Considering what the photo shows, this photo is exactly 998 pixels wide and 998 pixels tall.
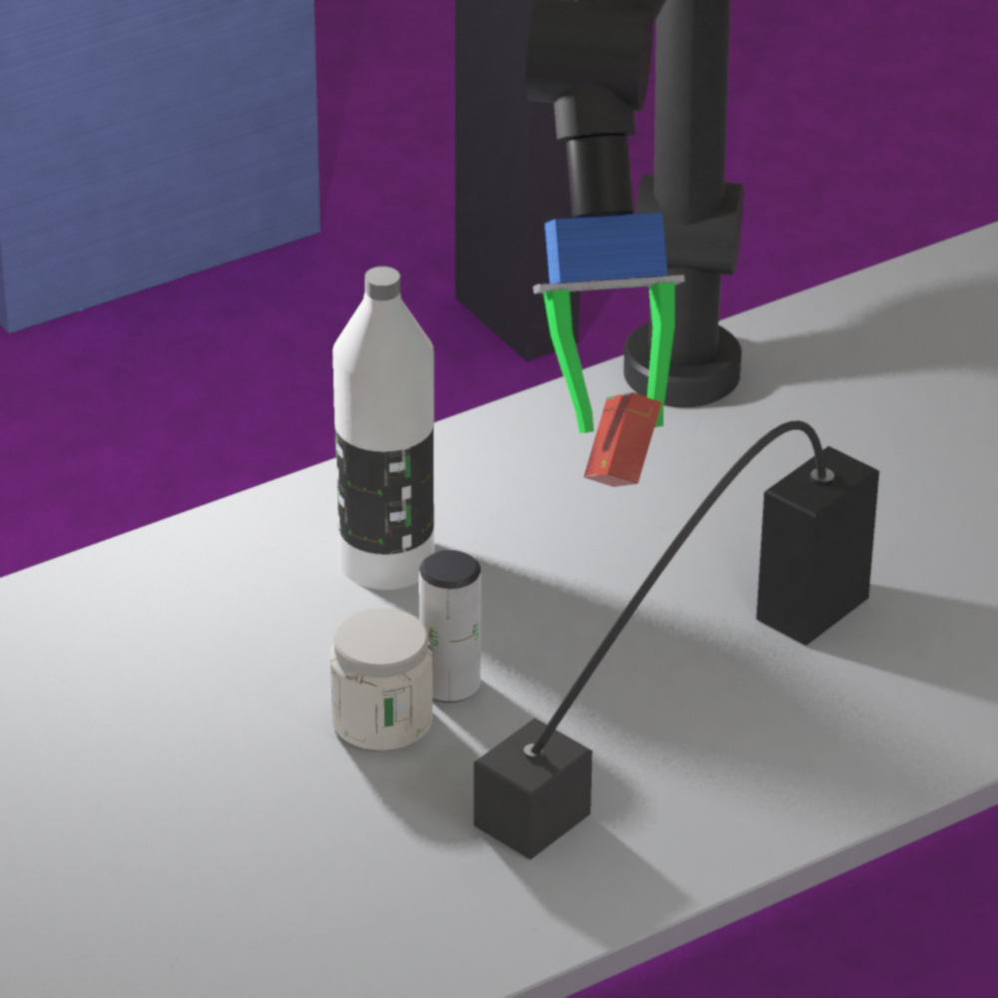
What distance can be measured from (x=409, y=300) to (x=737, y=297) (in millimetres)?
445

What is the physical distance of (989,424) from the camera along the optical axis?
351.1 cm

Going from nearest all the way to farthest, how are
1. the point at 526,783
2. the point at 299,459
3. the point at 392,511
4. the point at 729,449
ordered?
1. the point at 526,783
2. the point at 392,511
3. the point at 729,449
4. the point at 299,459

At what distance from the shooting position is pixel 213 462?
4616mm

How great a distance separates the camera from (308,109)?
492.6 centimetres

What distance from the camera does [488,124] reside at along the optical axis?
15.335 feet

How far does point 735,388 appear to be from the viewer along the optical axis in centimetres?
355.0

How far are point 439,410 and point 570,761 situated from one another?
1757mm

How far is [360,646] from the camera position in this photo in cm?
307.7

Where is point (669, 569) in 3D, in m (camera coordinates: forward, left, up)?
(3.323, -0.156, -0.065)

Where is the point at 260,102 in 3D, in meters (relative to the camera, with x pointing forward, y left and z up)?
(4.874, 0.320, 0.534)

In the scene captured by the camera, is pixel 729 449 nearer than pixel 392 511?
No

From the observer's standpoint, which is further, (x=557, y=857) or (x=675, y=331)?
(x=675, y=331)

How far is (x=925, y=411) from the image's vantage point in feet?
11.58

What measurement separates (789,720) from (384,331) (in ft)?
1.60

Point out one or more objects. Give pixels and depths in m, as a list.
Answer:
- can (452, 622): 3.109 m
- bottle (384, 439): 3.197 m

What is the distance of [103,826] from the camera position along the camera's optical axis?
9.956ft

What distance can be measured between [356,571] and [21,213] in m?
1.60
